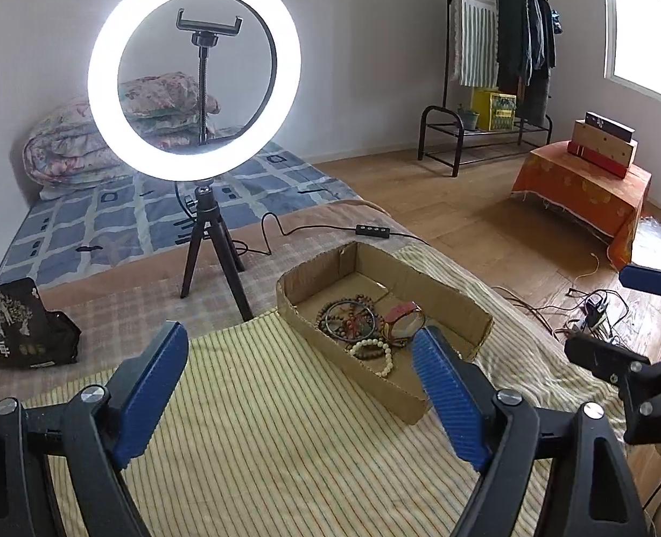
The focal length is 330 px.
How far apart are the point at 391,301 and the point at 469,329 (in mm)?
131

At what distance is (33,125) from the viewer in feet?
2.744

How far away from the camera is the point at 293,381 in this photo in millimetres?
391

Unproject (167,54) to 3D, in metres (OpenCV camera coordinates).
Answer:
(-0.741, -0.985, 1.163)

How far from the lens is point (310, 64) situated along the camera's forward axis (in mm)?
1575

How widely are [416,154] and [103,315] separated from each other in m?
2.128

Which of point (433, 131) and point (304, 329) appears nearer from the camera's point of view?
point (304, 329)

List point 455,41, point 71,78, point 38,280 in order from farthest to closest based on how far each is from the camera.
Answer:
point 455,41 → point 71,78 → point 38,280

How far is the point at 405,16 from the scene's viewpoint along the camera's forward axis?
1.637 metres

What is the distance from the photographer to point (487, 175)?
1895 mm

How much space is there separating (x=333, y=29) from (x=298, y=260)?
159.9 centimetres

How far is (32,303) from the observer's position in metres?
0.300

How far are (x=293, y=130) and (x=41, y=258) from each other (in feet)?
4.909

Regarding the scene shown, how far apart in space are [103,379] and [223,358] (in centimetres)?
17.5

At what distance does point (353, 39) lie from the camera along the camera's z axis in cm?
159.0

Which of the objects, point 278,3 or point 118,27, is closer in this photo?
point 118,27

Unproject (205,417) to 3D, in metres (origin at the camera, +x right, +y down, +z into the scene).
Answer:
(-0.139, 0.177, 0.339)

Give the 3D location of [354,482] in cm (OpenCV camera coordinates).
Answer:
(3.0, 22.0, 28.9)

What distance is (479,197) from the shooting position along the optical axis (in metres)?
1.616

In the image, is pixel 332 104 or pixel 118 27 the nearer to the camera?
pixel 118 27

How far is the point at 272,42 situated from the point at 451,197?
1471 millimetres

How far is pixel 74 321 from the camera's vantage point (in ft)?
1.406

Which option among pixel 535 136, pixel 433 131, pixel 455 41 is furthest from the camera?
pixel 535 136
